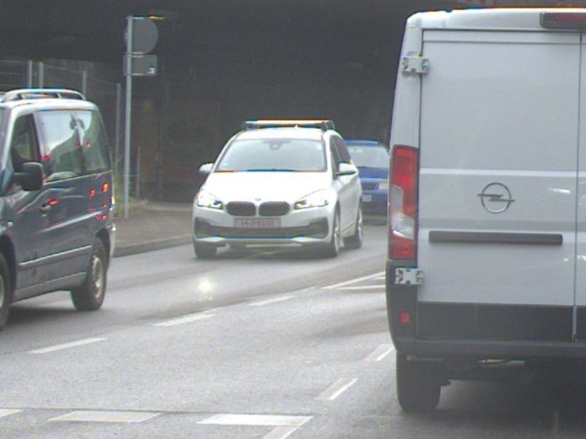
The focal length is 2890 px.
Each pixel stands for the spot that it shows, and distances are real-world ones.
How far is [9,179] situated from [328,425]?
742 cm

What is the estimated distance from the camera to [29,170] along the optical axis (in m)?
22.5

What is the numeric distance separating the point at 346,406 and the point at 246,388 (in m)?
2.99

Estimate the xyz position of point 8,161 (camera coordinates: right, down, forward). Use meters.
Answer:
(-2.30, -0.46, 23.45)

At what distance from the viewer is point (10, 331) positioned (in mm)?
22235

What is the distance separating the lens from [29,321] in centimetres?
2241

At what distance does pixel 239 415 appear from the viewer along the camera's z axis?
16.3m

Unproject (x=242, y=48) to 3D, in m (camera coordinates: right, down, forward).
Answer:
(-1.37, -4.60, 78.33)

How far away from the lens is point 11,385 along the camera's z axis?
17.7m

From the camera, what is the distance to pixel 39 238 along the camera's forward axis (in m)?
22.5

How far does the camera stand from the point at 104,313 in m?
24.7

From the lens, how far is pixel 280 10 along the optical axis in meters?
65.5

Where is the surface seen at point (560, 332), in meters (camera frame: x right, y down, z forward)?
(1.39, 0.58, 15.01)

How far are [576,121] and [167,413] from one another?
2954 millimetres

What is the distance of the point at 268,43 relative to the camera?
248 ft
